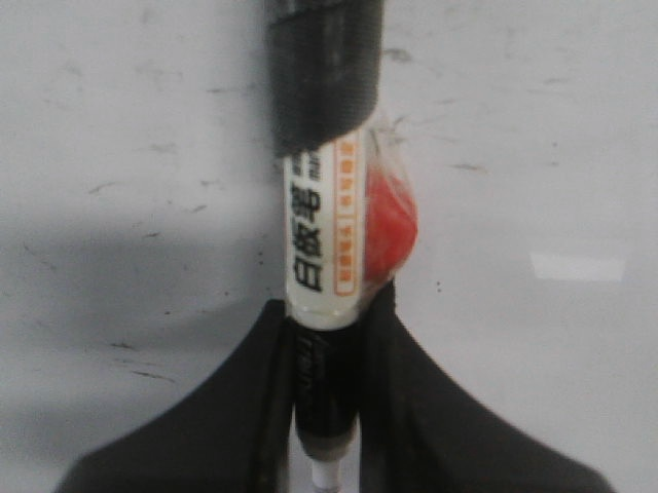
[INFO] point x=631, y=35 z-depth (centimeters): 9.7
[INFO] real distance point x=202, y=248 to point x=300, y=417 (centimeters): 4.9
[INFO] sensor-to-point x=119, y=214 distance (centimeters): 12.7
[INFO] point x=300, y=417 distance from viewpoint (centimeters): 11.5
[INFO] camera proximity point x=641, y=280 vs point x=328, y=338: point x=328, y=338
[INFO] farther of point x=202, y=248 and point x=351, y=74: point x=202, y=248
